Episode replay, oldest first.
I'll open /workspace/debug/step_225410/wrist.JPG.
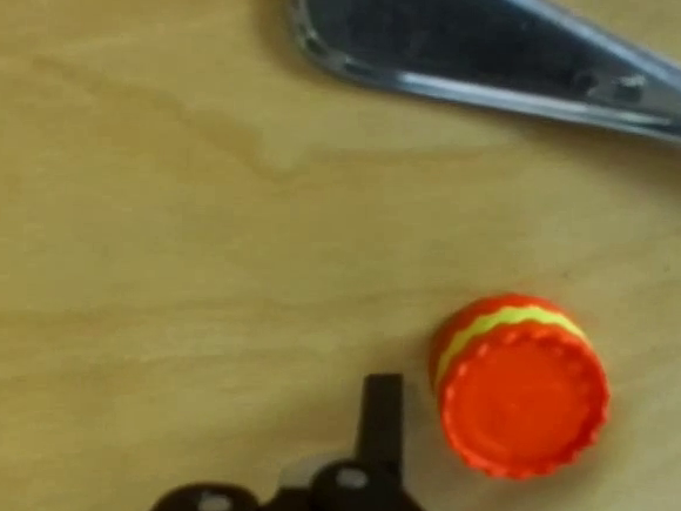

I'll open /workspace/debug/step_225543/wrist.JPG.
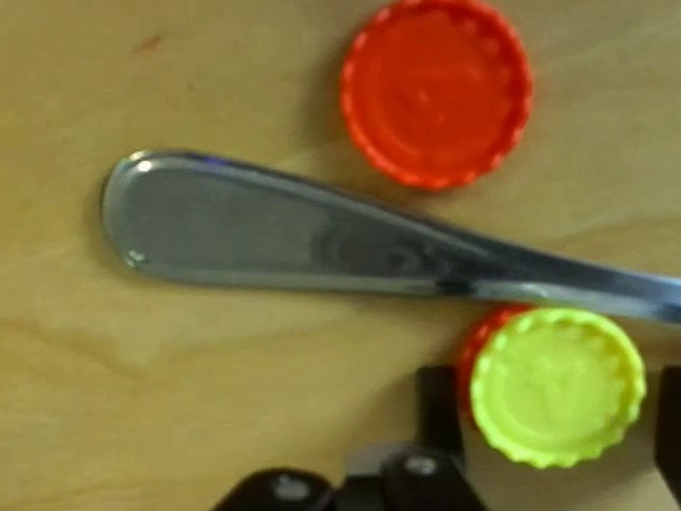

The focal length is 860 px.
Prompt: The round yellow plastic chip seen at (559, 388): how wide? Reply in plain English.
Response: 35 mm wide.

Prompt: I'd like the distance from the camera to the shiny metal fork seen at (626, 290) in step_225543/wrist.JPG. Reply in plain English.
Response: 154 mm from the camera.

